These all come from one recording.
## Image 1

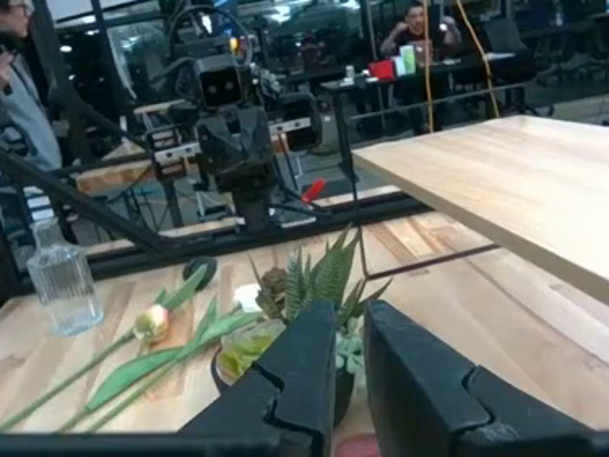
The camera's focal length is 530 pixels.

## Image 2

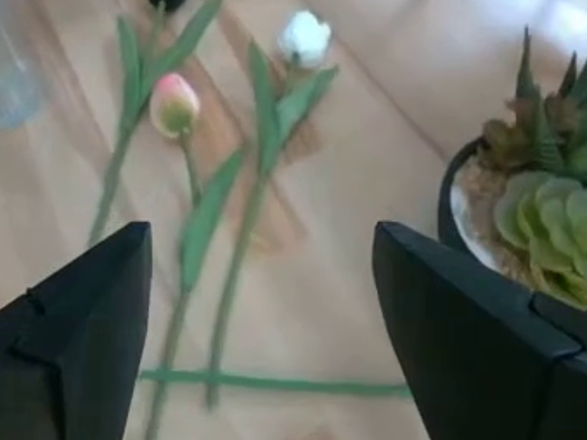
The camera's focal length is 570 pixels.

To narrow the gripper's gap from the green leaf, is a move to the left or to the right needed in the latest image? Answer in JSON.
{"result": "left"}
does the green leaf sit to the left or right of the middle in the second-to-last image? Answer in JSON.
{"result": "left"}
